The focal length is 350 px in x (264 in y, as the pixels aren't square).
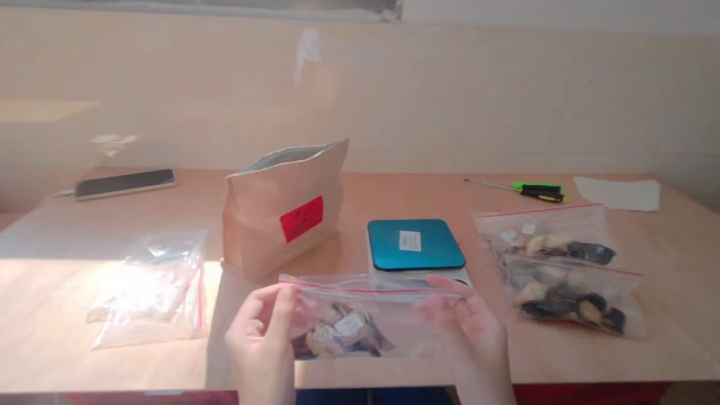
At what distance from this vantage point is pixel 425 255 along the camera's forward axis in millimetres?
490

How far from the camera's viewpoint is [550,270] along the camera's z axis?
17.89 inches

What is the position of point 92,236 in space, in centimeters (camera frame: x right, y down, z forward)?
(-39.7, 6.7, 53.3)

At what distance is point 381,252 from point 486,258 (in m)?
0.16

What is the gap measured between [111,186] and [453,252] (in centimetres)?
63.2

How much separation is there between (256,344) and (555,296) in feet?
1.14

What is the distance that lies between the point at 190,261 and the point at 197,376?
0.615 ft

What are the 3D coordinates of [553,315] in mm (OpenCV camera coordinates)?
(232, 179, 424)

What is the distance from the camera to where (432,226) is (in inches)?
21.69

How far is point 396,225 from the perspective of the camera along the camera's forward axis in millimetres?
553

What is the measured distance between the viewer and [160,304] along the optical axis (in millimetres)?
432

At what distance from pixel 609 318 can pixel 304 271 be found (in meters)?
0.38

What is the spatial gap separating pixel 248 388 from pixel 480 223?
0.42m

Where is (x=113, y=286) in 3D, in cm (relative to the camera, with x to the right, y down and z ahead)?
(-30.8, 14.0, 45.3)

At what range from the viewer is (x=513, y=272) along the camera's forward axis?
465mm

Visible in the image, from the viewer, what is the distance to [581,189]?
725 millimetres

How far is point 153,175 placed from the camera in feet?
2.27

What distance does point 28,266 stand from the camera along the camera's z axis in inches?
18.94
